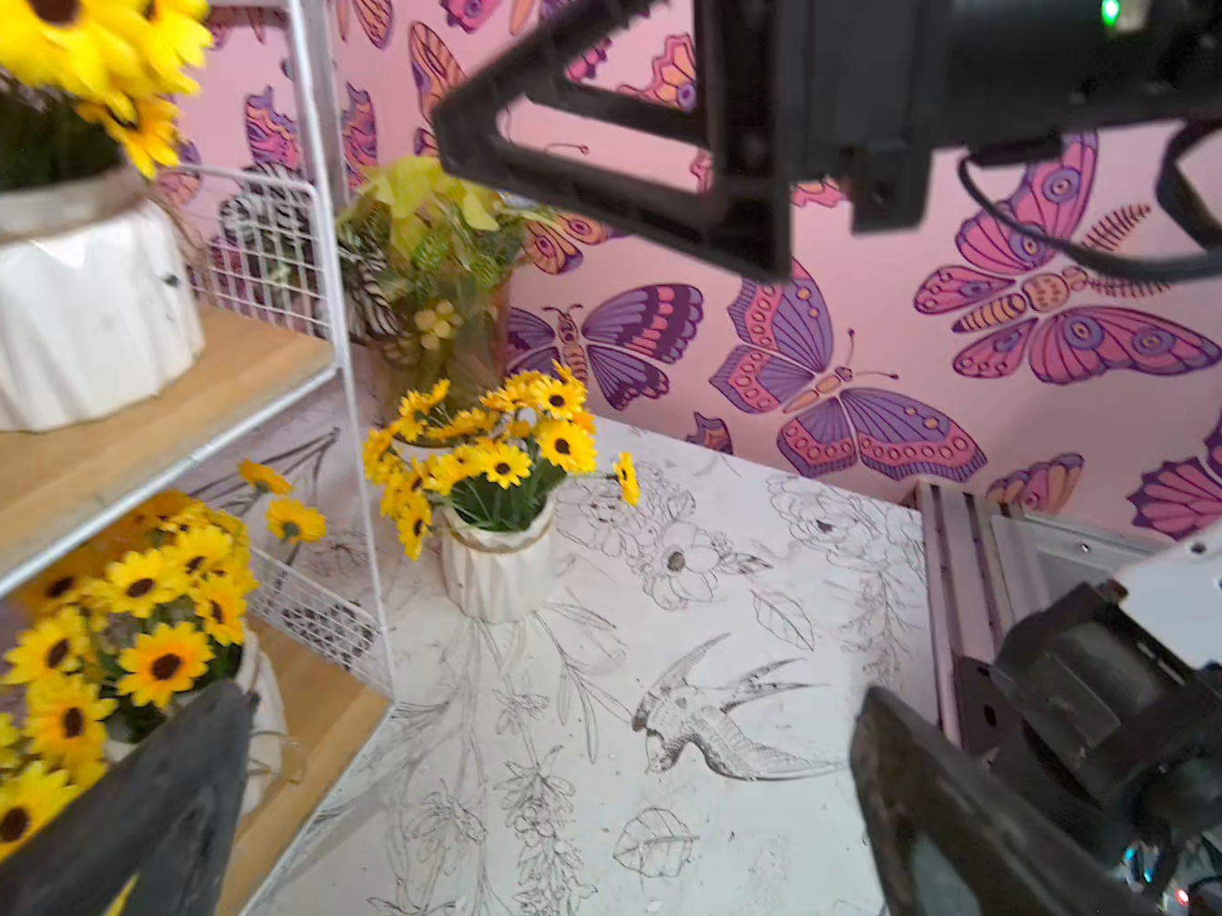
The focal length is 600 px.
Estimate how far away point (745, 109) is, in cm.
10.9
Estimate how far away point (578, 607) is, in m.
0.478
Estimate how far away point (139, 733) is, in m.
0.281
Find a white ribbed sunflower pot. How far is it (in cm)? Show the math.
Position in the image: (37, 283)
Edge pixels: (15, 192), (69, 423)
Size in the image = √((69 − 15)² + (423 − 192)²) = 237 px
Actual size ≈ 7.8 cm
Distance from the camera = focal length × actual size / size in the image = 600 × 7.8 / 237 = 19.7 cm
